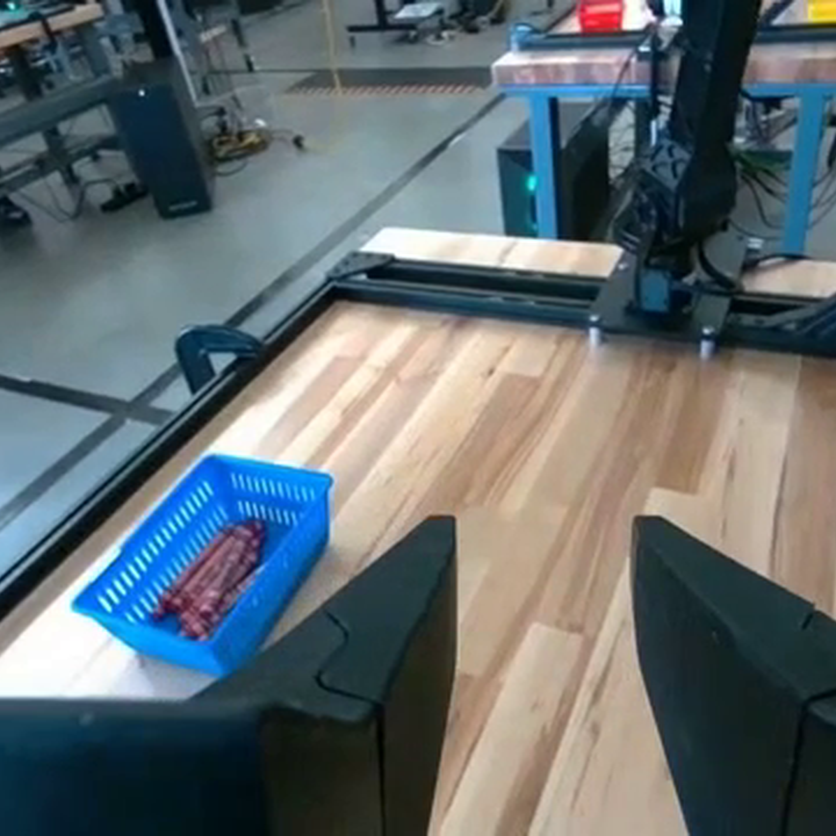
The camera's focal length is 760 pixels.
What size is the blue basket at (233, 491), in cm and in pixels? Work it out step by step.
Real size ≈ 15.1 cm
Opposite edges: (146, 654), (272, 465)
Size in the image = sqrt((272 - 146)^2 + (654 - 465)^2) = 227 px
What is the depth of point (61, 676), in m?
0.494
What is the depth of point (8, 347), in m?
2.724
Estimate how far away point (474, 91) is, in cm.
467.4
